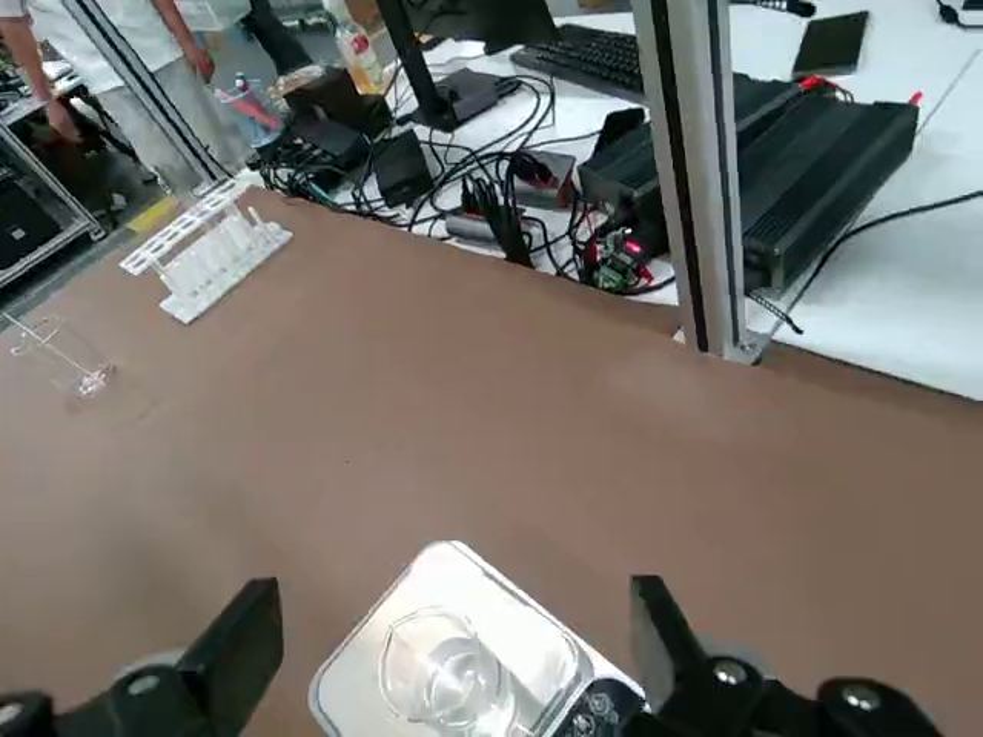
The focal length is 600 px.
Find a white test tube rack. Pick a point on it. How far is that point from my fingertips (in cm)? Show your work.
Where the fingertips would meet: pixel (460, 579), depth ≈ 15.6 cm
White test tube rack: pixel (234, 241), depth ≈ 92.3 cm
Forward = object depth - fingertip depth = 92.3 - 15.6 = 76.7 cm
Right of the fingertips ≈ -39.6 cm
Down from the fingertips ≈ -25.6 cm
Distance = √(forward² + right² + down²) = √(76.7² + (-39.6)² + (-25.6)²) = 90.0 cm
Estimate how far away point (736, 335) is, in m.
0.508
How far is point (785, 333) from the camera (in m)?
0.523
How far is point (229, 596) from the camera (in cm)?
52.3
